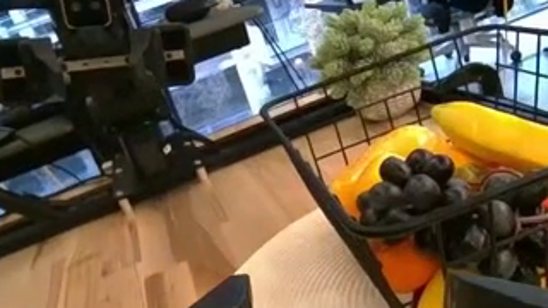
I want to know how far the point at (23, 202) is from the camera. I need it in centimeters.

approx. 71.2 cm

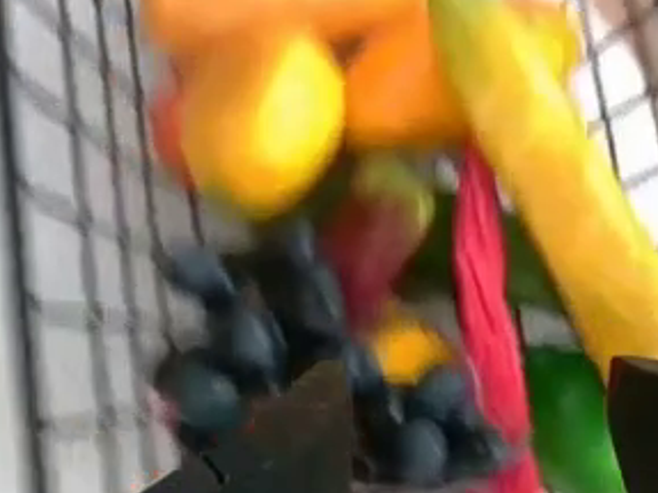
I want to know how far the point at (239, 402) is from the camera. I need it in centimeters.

approx. 21.0 cm

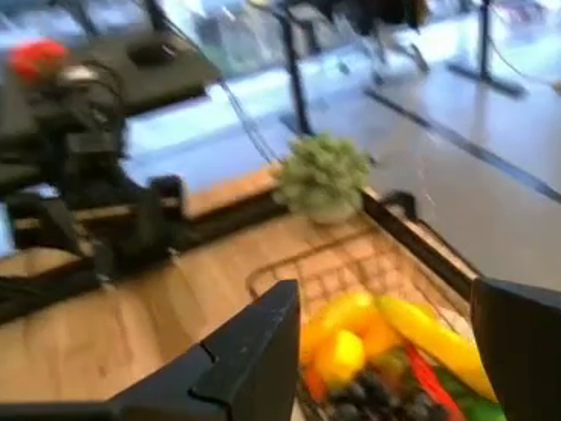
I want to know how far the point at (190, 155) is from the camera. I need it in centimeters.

approx. 316.4 cm

